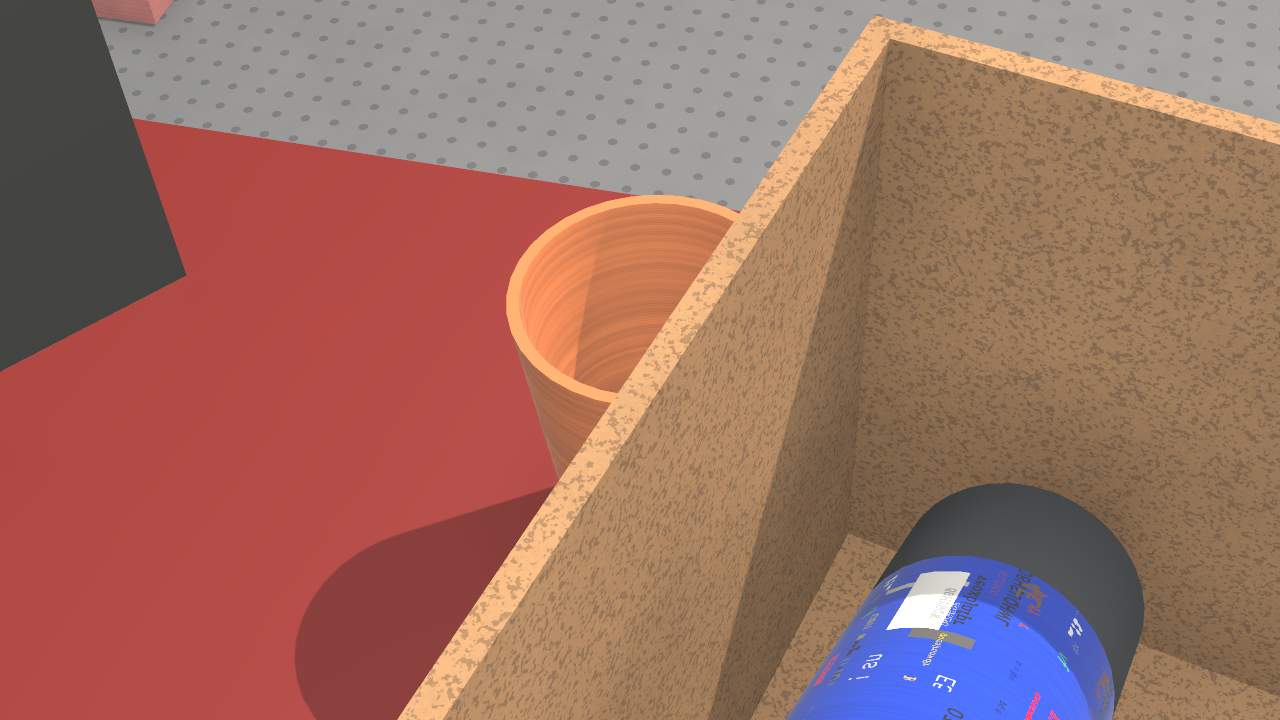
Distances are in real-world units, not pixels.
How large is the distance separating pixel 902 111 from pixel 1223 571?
0.462 ft

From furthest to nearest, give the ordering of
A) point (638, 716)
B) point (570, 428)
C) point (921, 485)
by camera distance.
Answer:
point (921, 485)
point (570, 428)
point (638, 716)

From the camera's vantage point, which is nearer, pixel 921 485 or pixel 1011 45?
pixel 921 485

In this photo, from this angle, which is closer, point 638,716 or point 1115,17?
point 638,716

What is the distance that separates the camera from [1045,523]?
15.18 inches

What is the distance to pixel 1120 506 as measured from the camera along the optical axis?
1.313ft

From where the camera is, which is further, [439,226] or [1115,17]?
[1115,17]

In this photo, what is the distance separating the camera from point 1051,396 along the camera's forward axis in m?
0.385

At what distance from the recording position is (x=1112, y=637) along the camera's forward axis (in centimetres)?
37.0

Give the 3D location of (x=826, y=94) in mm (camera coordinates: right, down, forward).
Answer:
(36, -51, 325)

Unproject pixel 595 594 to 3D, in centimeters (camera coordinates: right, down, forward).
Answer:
(-0.7, 3.9, 28.2)

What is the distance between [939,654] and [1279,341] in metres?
0.094

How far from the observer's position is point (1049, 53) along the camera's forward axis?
63.43 inches

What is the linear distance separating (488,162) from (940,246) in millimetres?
1201

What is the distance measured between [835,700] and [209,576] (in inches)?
8.25

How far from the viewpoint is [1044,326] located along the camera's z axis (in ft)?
1.216

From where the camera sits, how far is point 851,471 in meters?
0.437

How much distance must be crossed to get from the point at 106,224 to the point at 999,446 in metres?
0.213

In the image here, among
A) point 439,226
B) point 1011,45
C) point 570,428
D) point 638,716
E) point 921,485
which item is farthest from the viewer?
point 1011,45

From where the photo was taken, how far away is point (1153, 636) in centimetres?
42.9

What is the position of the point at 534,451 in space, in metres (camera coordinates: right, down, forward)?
(-0.030, 0.026, 0.488)

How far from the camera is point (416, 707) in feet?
0.787

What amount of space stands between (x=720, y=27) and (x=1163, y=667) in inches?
51.03
